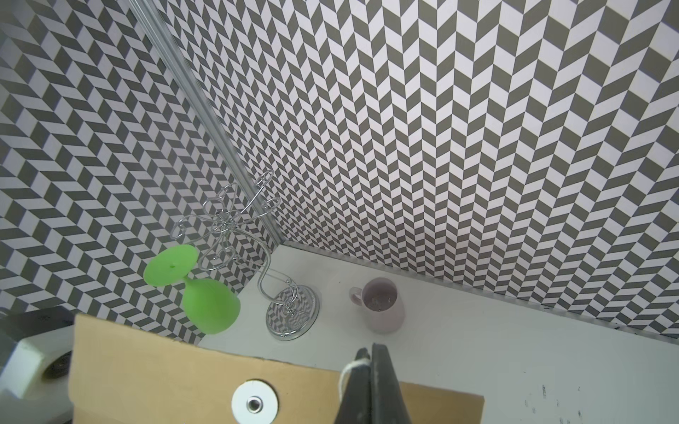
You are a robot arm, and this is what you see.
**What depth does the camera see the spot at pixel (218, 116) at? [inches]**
~24.8 inches

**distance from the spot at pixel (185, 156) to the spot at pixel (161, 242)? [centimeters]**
~21.2 centimeters

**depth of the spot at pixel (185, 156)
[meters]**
~0.611 meters

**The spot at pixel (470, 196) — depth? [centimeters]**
~45.2 centimeters

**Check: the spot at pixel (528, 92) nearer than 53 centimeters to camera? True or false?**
true

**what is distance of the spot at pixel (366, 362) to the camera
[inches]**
~3.2 inches

